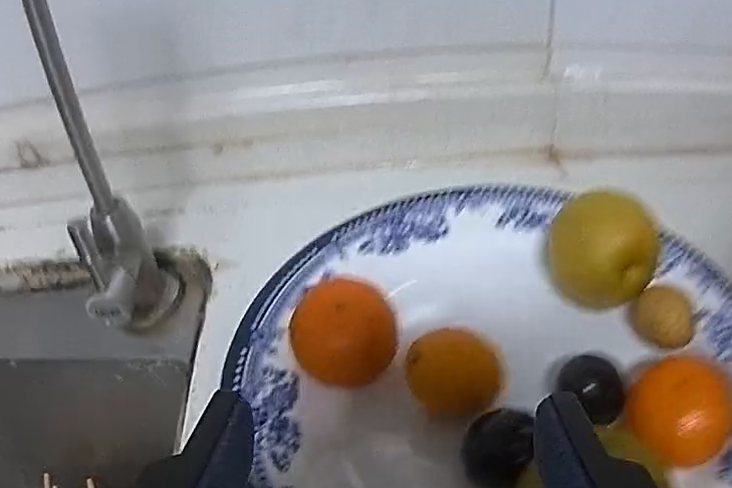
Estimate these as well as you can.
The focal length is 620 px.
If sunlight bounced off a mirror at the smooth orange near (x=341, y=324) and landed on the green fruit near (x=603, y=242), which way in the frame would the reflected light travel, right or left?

Right

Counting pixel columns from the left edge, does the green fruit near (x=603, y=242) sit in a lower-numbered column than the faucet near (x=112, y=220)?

No

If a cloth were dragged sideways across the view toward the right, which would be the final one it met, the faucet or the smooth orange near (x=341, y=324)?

The smooth orange

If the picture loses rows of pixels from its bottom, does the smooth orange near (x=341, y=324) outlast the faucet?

No

